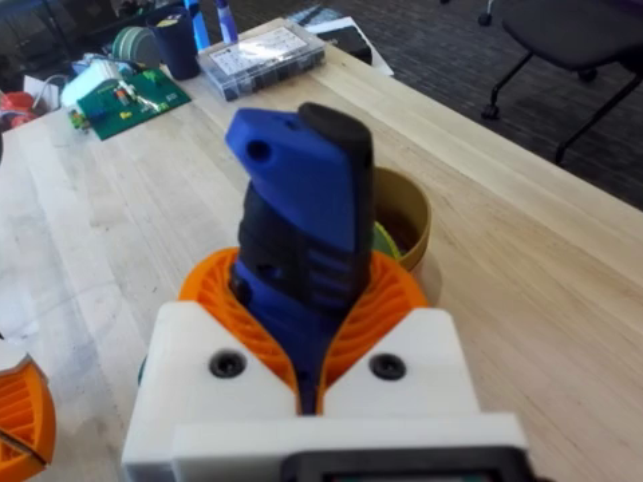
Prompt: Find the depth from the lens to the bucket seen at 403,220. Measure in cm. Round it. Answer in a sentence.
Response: From the lens, the bucket seen at 403,220 is about 49 cm away.

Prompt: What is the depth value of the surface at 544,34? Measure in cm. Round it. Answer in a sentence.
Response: The surface at 544,34 sits 153 cm from the camera.

